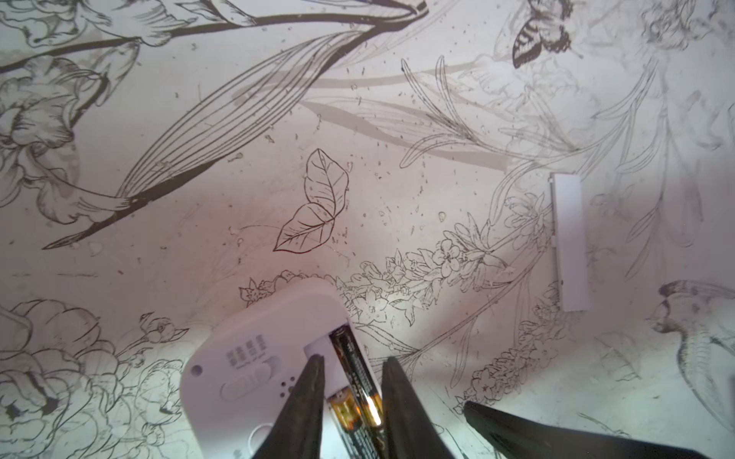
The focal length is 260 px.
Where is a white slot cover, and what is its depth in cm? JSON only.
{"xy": [569, 241], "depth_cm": 19.3}
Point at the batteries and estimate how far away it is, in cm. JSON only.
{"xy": [353, 371], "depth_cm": 11.9}
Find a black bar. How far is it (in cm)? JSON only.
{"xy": [557, 435], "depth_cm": 10.6}
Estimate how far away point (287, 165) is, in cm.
16.2
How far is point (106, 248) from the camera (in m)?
0.14
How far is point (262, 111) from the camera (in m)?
0.16
